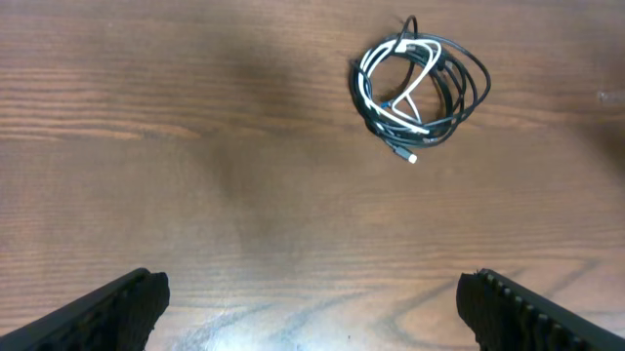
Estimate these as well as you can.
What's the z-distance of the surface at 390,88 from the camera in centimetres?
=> 39.9
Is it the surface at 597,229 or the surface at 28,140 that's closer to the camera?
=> surface at 28,140
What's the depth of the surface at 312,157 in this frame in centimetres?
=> 36.3
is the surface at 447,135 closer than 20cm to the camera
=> no
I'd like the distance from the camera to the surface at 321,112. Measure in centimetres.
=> 37.6
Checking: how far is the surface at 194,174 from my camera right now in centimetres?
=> 33.6
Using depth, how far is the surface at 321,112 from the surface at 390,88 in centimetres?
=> 9.6
